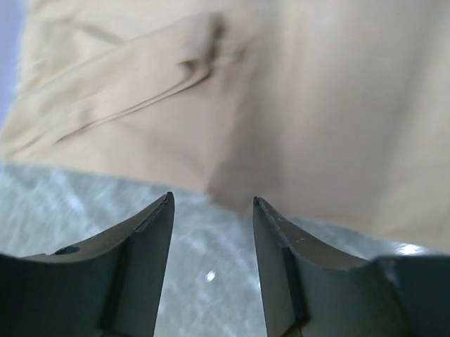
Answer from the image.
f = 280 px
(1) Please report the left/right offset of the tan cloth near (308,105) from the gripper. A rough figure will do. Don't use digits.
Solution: Right seven centimetres.
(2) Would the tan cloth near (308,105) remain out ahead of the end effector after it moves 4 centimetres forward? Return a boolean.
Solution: True
